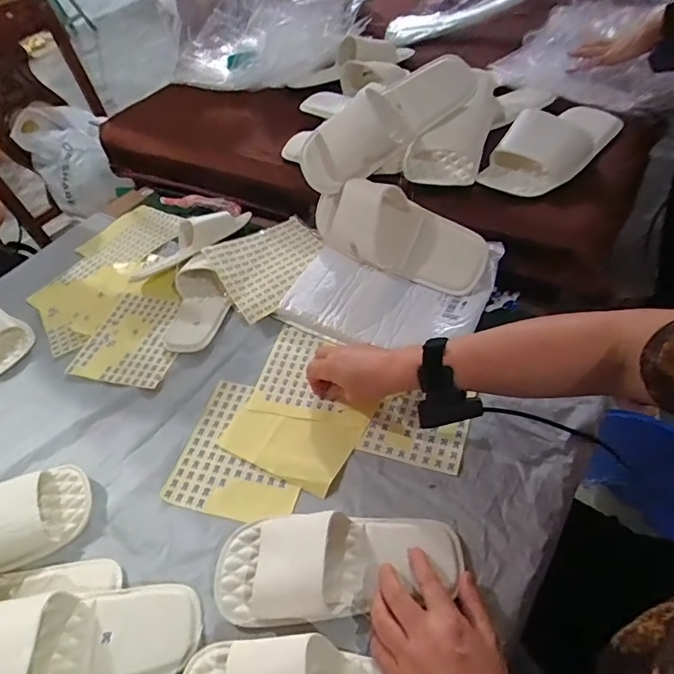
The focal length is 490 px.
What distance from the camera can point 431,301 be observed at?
664mm

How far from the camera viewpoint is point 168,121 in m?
1.034

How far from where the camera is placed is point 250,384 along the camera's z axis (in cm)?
65.1

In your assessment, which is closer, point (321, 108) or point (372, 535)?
point (372, 535)

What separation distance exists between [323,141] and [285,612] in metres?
0.593

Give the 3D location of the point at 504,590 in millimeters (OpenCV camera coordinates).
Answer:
(155, 235, 451)

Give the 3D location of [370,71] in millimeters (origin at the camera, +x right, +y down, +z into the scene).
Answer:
(64, -507, 930)

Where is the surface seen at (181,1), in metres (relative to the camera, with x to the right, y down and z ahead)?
(-0.381, -0.822, 1.190)

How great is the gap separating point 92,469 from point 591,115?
0.863 metres

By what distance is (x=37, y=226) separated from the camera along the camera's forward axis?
1.402 m

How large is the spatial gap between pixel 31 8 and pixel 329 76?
84.7 cm

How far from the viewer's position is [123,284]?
827 mm

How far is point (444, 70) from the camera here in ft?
2.348

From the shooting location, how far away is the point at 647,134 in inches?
30.35

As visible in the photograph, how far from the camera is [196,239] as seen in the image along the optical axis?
808 millimetres

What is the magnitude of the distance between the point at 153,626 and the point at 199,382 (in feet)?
0.977

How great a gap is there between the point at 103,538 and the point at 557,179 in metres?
0.739

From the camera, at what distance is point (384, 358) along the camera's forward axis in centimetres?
54.9

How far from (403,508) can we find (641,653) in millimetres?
238

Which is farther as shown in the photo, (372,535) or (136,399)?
(136,399)

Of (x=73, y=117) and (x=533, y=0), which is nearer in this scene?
(x=533, y=0)

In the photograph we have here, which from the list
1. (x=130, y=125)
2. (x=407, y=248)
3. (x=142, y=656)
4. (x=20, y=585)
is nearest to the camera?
(x=142, y=656)

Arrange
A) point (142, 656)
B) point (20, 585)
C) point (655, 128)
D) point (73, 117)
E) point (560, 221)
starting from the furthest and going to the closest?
point (73, 117) > point (655, 128) > point (560, 221) > point (20, 585) > point (142, 656)
